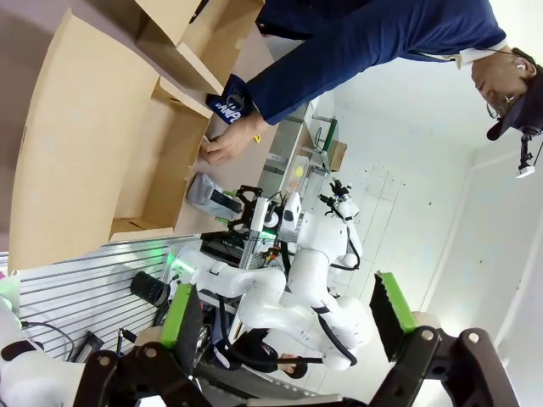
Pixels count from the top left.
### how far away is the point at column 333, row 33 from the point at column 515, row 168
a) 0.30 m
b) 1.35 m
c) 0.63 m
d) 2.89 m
d

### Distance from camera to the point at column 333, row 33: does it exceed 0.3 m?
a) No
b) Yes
b

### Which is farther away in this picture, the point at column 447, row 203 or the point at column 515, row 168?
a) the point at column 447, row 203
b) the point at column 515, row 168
a

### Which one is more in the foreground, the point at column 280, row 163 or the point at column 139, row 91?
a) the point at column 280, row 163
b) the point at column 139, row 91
b

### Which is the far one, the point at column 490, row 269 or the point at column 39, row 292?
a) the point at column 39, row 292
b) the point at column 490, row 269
b

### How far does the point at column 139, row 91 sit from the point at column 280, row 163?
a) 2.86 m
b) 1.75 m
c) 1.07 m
b

